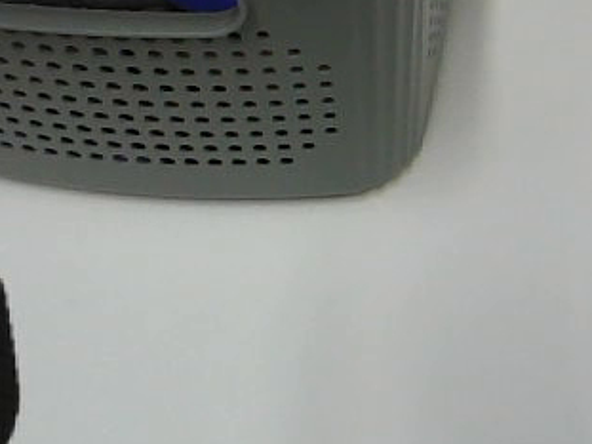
Q1. I'd like to know which is nearer the camera: pixel x=417, y=180 or the grey perforated basket @ x=164, y=84. Answer in a sentence.
A1. It's the grey perforated basket @ x=164, y=84.

Q2. Going by depth from the camera, is pixel x=520, y=105 the nearer one relative to pixel x=518, y=319? True or false?
A2. False.

Q3. what is distance of pixel x=40, y=223 to the camera
In millimetres, please. Tell me briefly.
A3. Around 443 mm.

Q4. Tell me how far into the scene pixel x=107, y=282 sits, measured from the camera. In millimetres, please. Answer in a sentence.
A4. I'd estimate 423 mm.

